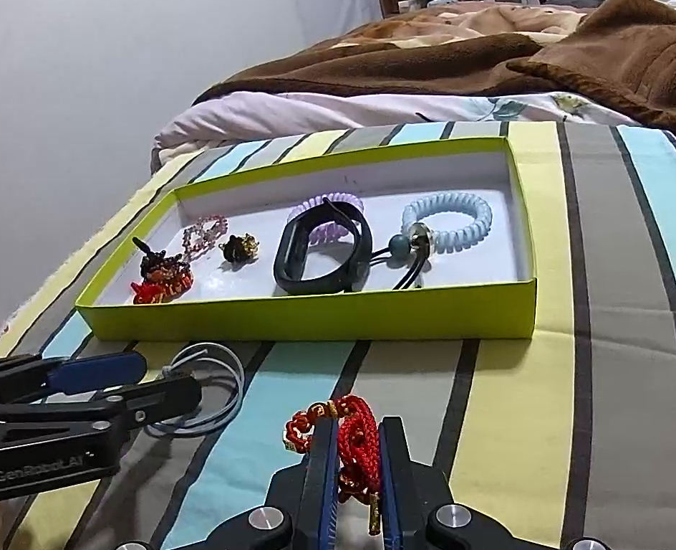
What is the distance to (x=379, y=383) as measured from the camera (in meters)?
0.19

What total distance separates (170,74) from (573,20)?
50.26 inches

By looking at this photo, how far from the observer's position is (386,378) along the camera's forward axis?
7.45 inches

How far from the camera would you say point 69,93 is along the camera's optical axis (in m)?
1.11

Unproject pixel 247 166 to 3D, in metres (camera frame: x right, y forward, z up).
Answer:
(-0.092, 0.432, 0.111)

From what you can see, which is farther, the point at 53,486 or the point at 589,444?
the point at 589,444

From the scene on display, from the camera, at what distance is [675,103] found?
398 mm

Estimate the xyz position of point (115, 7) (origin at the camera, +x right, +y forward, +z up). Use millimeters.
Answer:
(-738, 1135, 910)

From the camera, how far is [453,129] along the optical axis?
37.8cm

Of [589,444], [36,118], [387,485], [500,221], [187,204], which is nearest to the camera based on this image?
[387,485]

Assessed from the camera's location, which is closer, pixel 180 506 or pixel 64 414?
pixel 64 414

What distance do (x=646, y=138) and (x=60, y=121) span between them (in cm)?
142.8

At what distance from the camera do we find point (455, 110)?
530 mm

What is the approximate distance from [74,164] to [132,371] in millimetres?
1261

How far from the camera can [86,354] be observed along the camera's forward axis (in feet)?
0.88

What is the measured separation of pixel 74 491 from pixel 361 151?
11.11 inches

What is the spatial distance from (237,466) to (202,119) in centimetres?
72.5

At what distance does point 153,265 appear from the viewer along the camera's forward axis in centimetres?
28.9

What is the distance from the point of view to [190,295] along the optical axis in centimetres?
28.2

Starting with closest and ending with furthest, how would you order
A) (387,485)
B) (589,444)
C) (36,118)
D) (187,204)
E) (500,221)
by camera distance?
(387,485) < (589,444) < (500,221) < (187,204) < (36,118)

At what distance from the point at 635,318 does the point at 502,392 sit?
7.8 cm

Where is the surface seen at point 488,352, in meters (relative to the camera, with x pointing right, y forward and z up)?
(0.067, 0.185, -0.033)

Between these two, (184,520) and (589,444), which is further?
(184,520)
